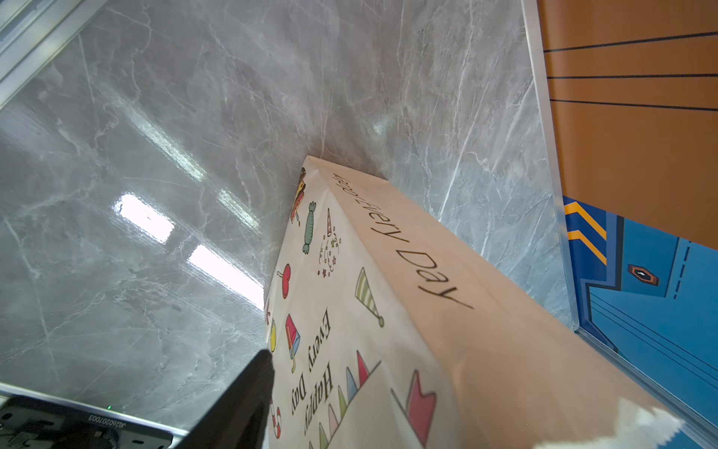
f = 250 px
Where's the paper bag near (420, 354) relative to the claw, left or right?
Right
